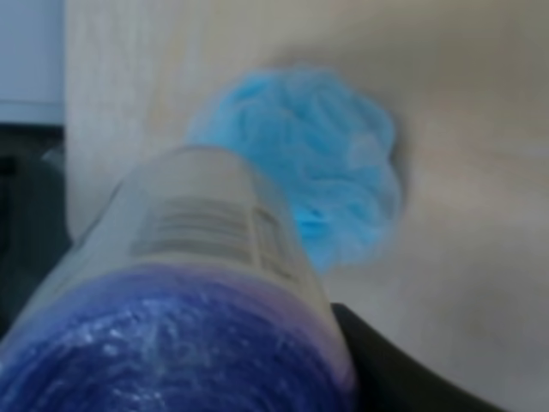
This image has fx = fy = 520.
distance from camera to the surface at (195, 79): 339 millimeters
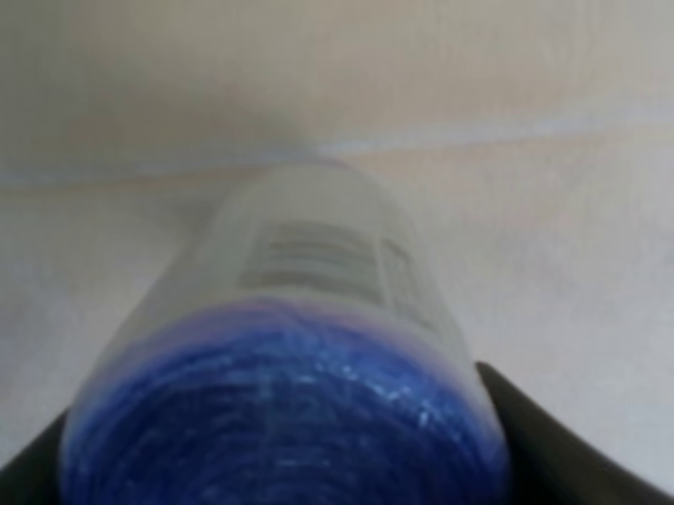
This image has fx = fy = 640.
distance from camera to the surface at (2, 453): 228 millimeters
